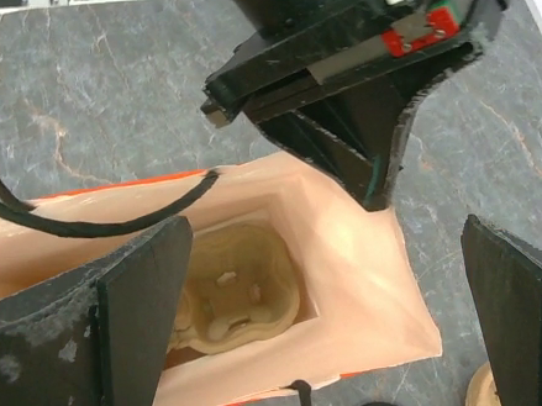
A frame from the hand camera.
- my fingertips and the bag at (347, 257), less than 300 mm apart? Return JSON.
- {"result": true}
